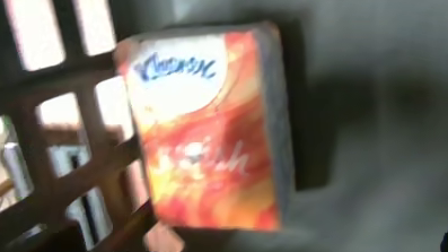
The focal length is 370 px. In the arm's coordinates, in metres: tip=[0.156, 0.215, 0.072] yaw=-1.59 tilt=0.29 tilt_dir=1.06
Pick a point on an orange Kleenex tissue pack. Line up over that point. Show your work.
Orange Kleenex tissue pack: at (212, 128)
Spot straight below the gripper: (282, 177)
Offset right in the image ≈ -0.023 m
Offset up in the image ≈ 0.018 m
Image right, in the arm's axes = (cos(yaw), sin(yaw)) = (cos(-1.59), sin(-1.59)) = (-0.019, -1.000)
Image up, in the arm's axes = (-sin(yaw), cos(yaw)) = (1.000, -0.019)
Move = offset right × image right + offset up × image up = -0.023 × (-0.019, -1.000) + 0.018 × (1.000, -0.019) = (0.018, 0.023) m
Goal = tip + move = (0.156, 0.215) + (0.018, 0.023) = (0.174, 0.238) m
Distance to move = √(0.018² + 0.023²) = 0.029 m
Lined up before the move (within 0.02 m)? 0.029 ≥ 0.02, so no
